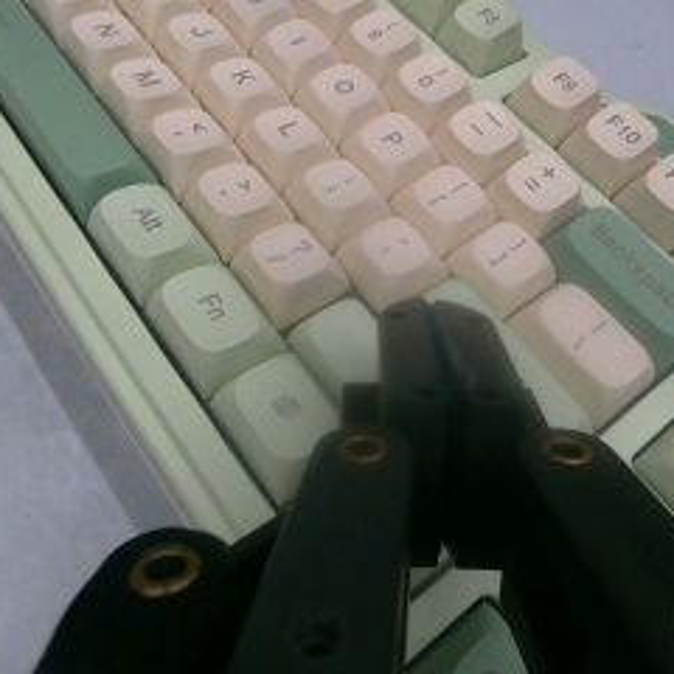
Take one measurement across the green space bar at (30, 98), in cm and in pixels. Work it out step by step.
Real span: about 1.8 cm
Edges: (6, 116), (73, 70)
Span in pixels = sqrt((73 - 6)^2 + (116 - 70)^2) = 81 px
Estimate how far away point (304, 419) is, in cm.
10.2
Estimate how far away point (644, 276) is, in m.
0.125
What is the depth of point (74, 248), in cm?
11.9
